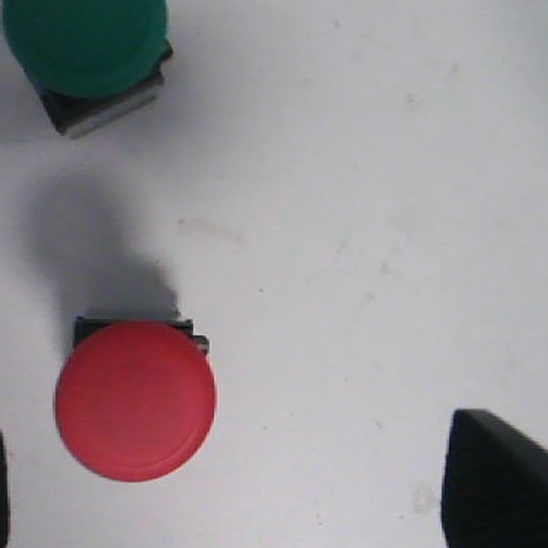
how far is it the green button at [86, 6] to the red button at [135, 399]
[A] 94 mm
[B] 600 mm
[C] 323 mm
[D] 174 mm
A
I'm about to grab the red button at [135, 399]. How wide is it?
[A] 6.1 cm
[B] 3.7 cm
B
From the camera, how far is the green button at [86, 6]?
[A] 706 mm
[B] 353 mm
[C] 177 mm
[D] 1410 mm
C
